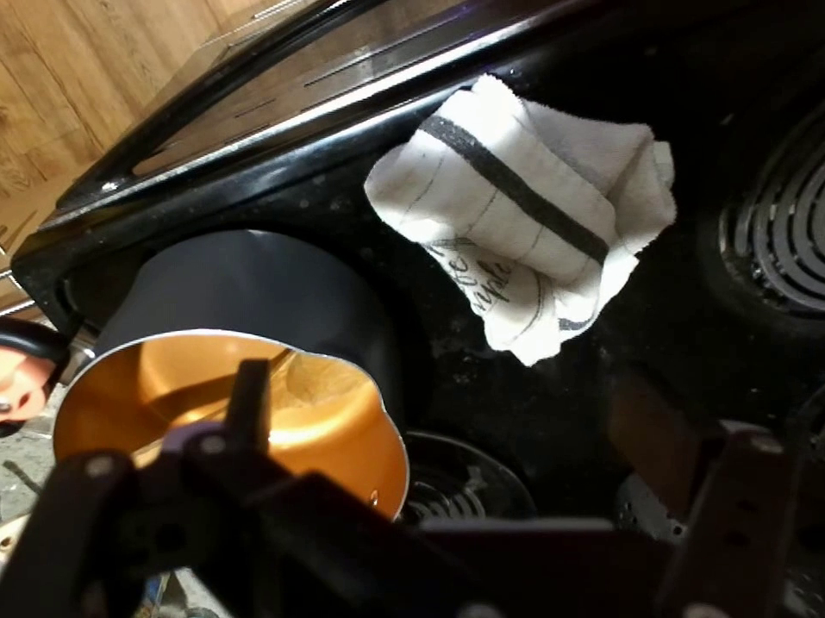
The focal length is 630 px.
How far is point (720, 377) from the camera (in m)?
0.514
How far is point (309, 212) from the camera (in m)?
0.439
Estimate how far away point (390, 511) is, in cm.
41.4
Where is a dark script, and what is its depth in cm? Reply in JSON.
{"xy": [486, 274], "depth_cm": 41.4}
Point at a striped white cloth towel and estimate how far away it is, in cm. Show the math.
Location: (532, 238)
Edge pixels: (449, 274), (618, 124)
Apparent size = sqrt((618 - 449)**2 + (274 - 124)**2) = 226 px
True size ~ 13.3 cm
Distance from the camera = focal length * true size / apparent size = 630 * 13.3 / 226 = 37.1 cm
